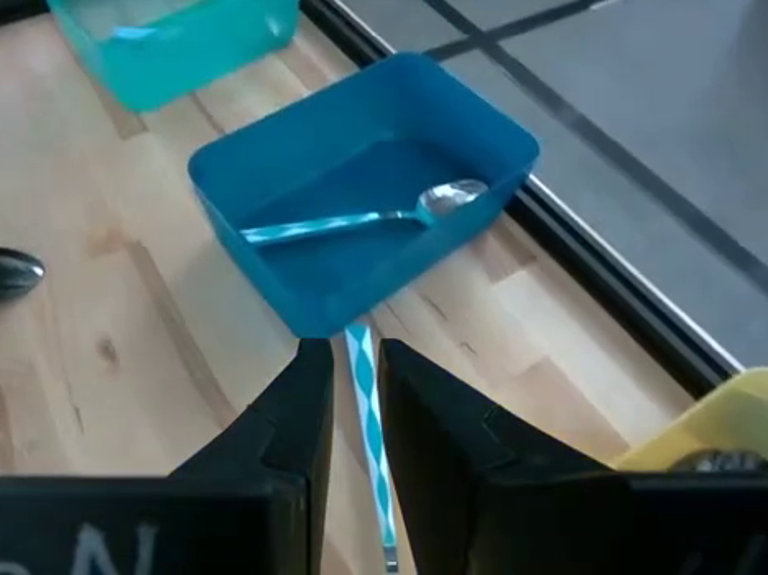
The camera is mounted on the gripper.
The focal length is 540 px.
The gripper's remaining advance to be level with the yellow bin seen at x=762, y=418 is 11.1 cm.
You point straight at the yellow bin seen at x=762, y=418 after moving 19.7 cm to the right and 9.3 cm down.
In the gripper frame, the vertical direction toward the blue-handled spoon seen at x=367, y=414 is down.
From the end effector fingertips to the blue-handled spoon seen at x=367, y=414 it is 18.4 cm.
